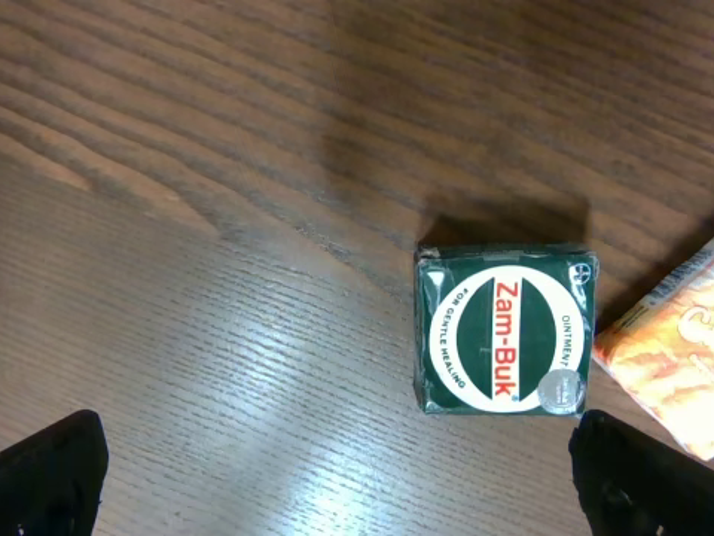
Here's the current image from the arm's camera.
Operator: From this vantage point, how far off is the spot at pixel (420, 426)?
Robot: 8.4 inches.
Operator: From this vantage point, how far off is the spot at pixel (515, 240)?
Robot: 7.7 inches.
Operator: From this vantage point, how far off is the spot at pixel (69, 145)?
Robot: 7.9 inches.
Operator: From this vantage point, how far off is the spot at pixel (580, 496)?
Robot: 3.7 inches.
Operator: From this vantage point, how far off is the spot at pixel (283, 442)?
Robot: 8.6 inches.
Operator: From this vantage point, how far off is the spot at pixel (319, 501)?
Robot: 8.8 inches.
